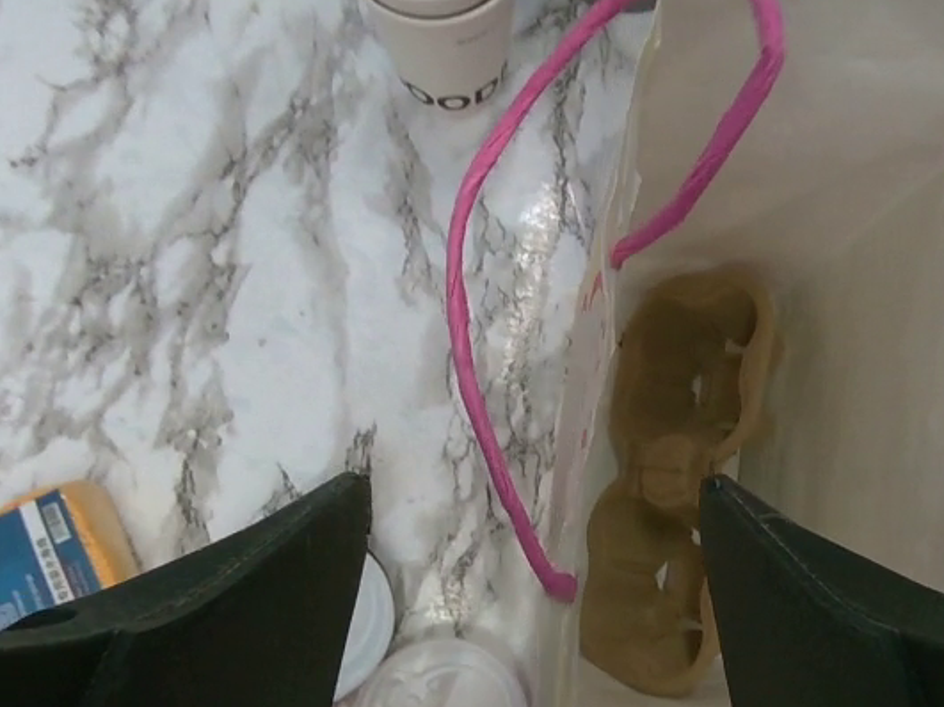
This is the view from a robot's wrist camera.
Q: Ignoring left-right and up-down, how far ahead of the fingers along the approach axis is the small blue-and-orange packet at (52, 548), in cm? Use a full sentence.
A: The axial distance from the jaws to the small blue-and-orange packet at (52, 548) is 8.8 centimeters.
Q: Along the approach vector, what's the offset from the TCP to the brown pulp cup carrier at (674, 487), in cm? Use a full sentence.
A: Measured along the approach axis, the fingertips are short of the brown pulp cup carrier at (674, 487) by 11.8 centimeters.
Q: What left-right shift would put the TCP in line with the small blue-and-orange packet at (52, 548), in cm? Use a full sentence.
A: Lining my fingers up with the small blue-and-orange packet at (52, 548) takes a sideways move of 25.4 centimeters to the left.
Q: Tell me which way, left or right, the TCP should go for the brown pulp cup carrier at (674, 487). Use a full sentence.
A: Measured against the claw, the brown pulp cup carrier at (674, 487) lies right.
